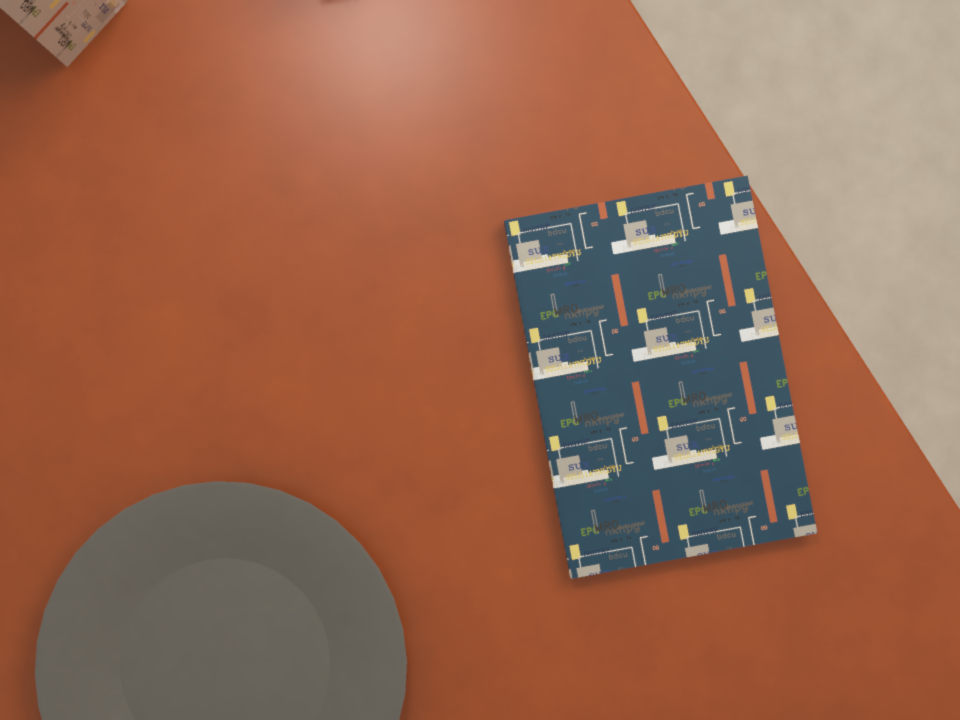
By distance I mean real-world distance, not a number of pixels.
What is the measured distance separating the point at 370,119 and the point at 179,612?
35.1cm

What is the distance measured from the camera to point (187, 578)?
1.003 meters

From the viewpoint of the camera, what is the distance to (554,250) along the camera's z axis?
1007mm

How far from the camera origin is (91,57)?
102.5cm

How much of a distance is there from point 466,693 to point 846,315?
922mm

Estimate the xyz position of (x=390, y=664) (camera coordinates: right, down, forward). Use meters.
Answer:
(-0.058, 0.197, 0.987)

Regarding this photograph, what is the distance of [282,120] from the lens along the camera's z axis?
3.354 feet

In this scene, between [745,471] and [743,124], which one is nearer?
[745,471]

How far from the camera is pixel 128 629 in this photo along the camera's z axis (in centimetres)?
100.2

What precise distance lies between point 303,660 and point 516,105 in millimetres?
394

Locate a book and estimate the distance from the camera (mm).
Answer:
(659, 377), 1002 mm

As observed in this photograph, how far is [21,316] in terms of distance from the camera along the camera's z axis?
3.334ft

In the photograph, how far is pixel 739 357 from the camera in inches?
39.48

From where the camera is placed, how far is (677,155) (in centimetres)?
102.1

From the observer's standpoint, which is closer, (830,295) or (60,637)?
(60,637)

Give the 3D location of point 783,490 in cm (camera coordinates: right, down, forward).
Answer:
(19.9, 8.5, 99.8)

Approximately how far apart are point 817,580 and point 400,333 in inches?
12.62
